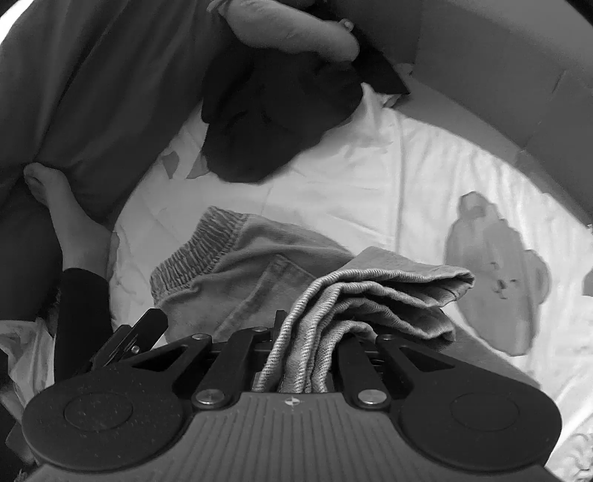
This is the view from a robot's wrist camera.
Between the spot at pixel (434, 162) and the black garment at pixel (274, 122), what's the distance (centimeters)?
26.4
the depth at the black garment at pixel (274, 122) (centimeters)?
38.4
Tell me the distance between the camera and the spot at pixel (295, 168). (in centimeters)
40.6
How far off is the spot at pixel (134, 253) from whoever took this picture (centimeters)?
41.0
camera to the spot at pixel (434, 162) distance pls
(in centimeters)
39.1
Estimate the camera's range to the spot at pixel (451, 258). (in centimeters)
33.9
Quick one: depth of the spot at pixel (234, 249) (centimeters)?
30.7
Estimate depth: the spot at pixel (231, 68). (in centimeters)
38.3
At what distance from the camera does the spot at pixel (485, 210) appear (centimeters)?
35.2
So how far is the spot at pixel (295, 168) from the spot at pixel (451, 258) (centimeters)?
26.6
